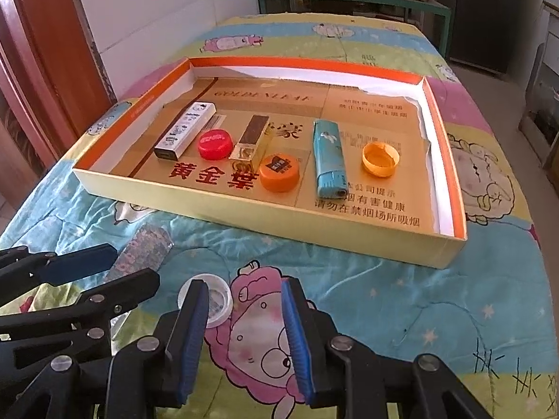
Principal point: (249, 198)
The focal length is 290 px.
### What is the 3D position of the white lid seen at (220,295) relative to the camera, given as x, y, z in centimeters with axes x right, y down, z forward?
(-1.6, 4.9, 16.8)

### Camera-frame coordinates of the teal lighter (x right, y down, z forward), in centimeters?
(6.2, -4.7, 21.5)

